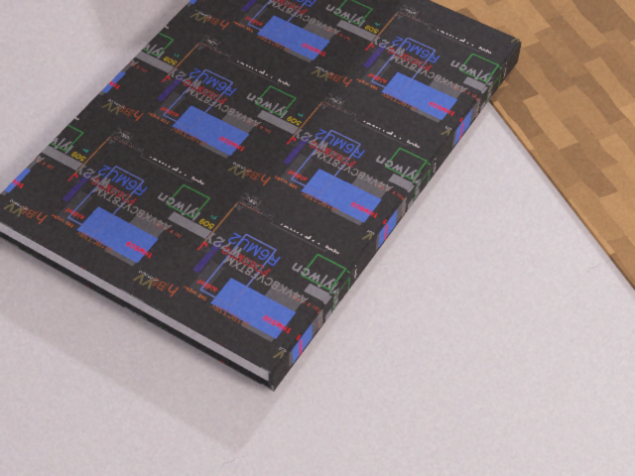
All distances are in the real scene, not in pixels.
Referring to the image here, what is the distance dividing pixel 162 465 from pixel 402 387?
0.084 metres

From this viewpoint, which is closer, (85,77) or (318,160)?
(318,160)

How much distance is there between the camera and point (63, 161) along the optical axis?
18.93 inches

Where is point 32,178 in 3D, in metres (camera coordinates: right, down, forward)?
(-0.103, -0.022, 0.476)

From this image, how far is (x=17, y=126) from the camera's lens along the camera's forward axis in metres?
0.509

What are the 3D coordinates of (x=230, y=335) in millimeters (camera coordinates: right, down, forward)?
(-29, 33, 438)

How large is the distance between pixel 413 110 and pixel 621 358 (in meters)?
0.122

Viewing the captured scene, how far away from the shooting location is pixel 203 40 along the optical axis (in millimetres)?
518

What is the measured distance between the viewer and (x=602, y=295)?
46.6 cm

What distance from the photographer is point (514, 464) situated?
1.400ft

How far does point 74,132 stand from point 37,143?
0.023 m

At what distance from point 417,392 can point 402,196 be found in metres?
0.074

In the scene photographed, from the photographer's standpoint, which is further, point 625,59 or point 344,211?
point 625,59

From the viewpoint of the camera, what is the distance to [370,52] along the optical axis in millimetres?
515

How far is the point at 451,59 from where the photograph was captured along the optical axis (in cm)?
51.4

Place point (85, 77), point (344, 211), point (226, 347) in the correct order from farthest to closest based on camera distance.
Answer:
1. point (85, 77)
2. point (344, 211)
3. point (226, 347)

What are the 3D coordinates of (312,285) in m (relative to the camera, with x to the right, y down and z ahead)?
(-0.002, 0.016, 0.450)

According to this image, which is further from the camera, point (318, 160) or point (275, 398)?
point (318, 160)

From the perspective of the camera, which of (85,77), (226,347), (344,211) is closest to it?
(226,347)

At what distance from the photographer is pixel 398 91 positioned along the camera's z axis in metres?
0.503

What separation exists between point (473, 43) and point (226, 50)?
9.8 centimetres

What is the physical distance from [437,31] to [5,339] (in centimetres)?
20.7

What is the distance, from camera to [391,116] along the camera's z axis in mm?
496
